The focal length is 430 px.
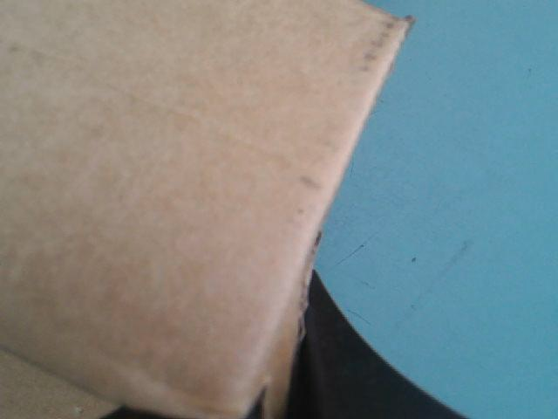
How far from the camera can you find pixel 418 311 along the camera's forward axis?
0.955 ft

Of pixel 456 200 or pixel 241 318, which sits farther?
pixel 456 200

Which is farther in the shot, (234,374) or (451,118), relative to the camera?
(451,118)

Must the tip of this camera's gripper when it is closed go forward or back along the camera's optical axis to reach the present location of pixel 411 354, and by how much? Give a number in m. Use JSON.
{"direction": "forward", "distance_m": 0.165}

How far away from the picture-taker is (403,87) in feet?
1.019

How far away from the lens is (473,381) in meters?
0.288

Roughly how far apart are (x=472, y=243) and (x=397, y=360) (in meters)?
0.096

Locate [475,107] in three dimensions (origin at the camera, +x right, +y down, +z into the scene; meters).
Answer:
(0.143, -0.059, 0.314)

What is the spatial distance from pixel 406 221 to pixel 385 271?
0.037 metres

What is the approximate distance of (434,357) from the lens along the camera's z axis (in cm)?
28.8

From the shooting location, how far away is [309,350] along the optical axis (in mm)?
81

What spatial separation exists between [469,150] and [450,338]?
13.0cm

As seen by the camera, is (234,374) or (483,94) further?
(483,94)

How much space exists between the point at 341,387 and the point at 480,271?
0.266 metres

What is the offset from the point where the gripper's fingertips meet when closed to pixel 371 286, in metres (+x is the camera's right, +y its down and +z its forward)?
(0.062, 0.034, 0.169)

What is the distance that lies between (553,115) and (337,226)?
0.592 ft

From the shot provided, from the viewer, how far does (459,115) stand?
31.2cm

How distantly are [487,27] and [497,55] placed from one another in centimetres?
2.2

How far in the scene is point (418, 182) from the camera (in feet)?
0.996

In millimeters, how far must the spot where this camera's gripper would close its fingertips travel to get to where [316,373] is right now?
49

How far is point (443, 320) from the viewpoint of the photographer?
29.1 centimetres

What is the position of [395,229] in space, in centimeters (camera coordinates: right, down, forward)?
(8.1, 2.8, 29.8)

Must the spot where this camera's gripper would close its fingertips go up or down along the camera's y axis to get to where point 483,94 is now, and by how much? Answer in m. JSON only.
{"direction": "up", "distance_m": 0.101}

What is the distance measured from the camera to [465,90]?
314mm

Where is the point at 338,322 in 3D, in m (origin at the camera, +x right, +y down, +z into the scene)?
(0.013, 0.028, 0.090)
